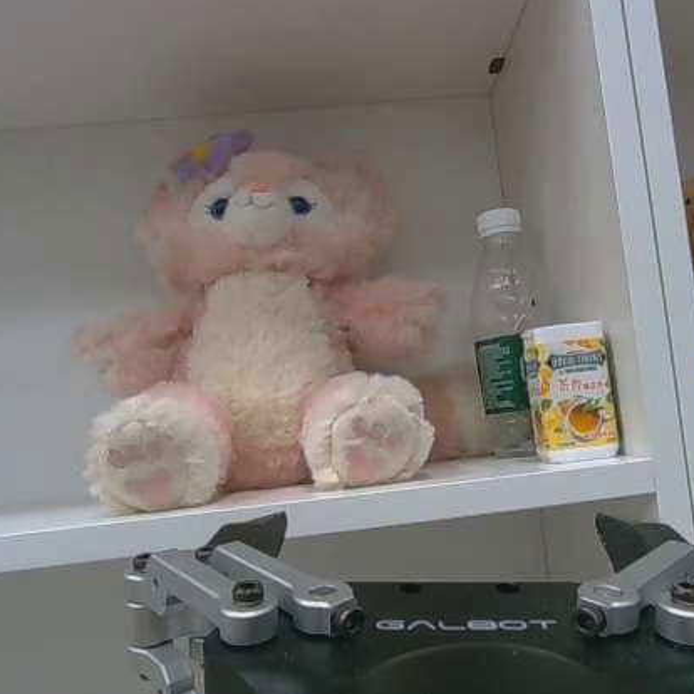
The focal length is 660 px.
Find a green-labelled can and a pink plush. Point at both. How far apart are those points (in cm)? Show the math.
Green-labelled can: at (569, 389), depth ~ 37.8 cm
Pink plush: at (262, 329), depth ~ 43.3 cm
Offset in the image plane ~ 19.3 cm
Depth offset = 43.3 - 37.8 = 5.5 cm
Distance = sqrt(offset in the image plane**2 + depth offset**2) = sqrt(19.3**2 + 5.5**2) = 20.1 cm
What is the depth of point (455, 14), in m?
0.480
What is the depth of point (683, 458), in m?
0.346
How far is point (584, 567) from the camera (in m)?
0.477
